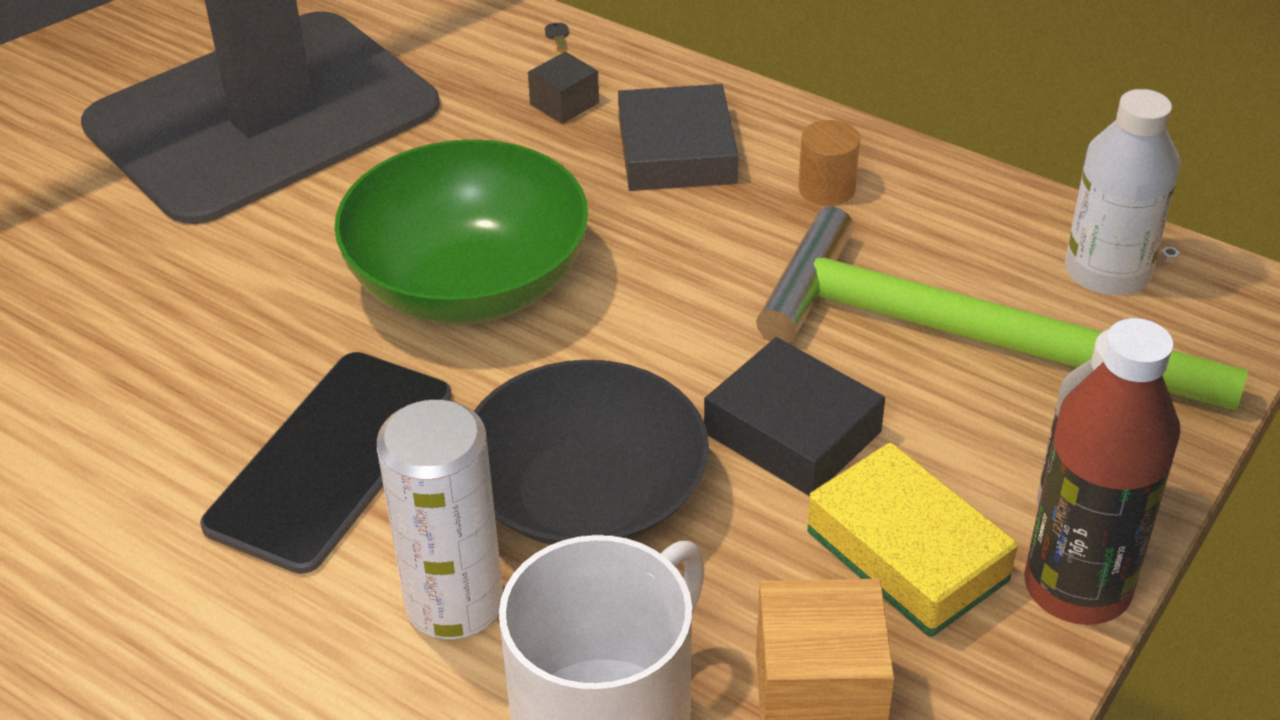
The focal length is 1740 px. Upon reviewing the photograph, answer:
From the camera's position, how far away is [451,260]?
1136 millimetres

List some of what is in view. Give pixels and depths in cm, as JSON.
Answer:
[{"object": "can", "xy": [442, 517], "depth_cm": 84.7}, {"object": "cube", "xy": [823, 650], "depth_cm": 83.7}]

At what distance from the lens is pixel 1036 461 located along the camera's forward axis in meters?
1.006

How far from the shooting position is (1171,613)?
6.778 feet

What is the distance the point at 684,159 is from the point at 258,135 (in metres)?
0.305

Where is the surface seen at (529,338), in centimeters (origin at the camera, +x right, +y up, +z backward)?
(-6.9, 1.3, -108.7)

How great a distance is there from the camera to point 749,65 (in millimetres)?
2904

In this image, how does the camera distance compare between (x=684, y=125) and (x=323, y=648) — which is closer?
(x=323, y=648)

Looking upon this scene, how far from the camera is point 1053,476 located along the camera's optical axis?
0.874 metres

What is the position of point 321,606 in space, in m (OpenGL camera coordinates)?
(-0.172, -0.133, -0.936)

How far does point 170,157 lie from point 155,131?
0.035 m

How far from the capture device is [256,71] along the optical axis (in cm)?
119.9

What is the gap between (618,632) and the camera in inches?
34.89

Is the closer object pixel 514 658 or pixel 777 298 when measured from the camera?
pixel 514 658

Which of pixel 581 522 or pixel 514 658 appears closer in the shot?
pixel 514 658

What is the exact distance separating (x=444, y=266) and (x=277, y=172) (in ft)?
0.507

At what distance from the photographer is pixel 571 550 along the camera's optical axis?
2.755 feet

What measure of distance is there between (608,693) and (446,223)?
462 millimetres
